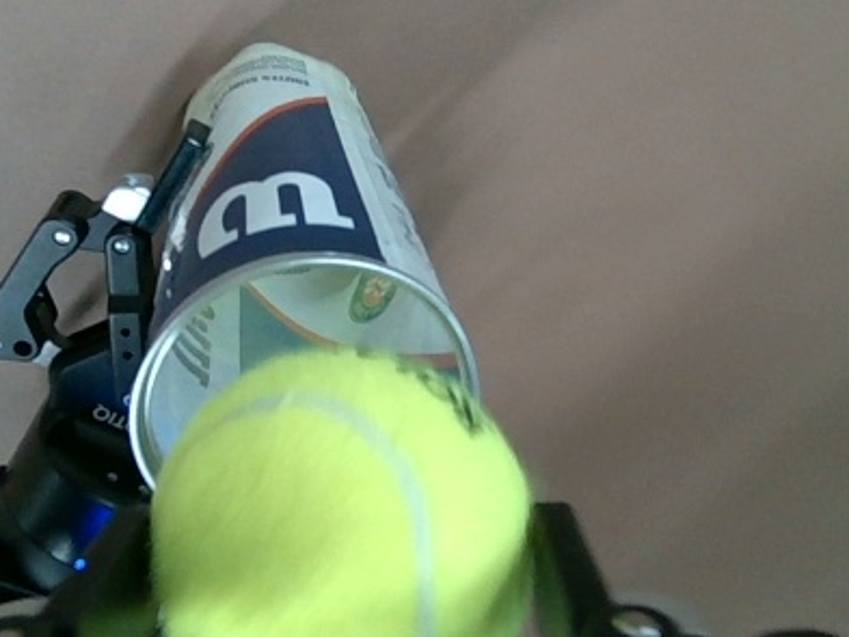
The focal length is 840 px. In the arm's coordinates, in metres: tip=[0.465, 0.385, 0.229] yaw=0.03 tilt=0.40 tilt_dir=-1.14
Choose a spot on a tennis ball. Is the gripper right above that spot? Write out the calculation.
Tennis ball: at (335, 547)
Spot straight below the gripper: (345, 534)
Gap right in the image ≈ -0.003 m
Gap up in the image ≈ 0.025 m
Image right, in the arm's axes = (cos(yaw), sin(yaw)) = (cos(0.03), sin(0.03)) = (1.000, 0.030)
Image up, in the arm's axes = (-sin(yaw), cos(yaw)) = (-0.030, 1.000)
Move = gap right * image right + gap up * image up = -0.003 * (1.000, 0.030) + 0.025 * (-0.030, 1.000) = (-0.004, 0.025) m
Target = tip + move = (0.465, 0.385) + (-0.004, 0.025) = (0.461, 0.410) m
Distance to move = sqrt((-0.004)^2 + 0.025^2) = 0.025 m
Lined up (within 0.02 m)? 0.025 >= 0.02, so no
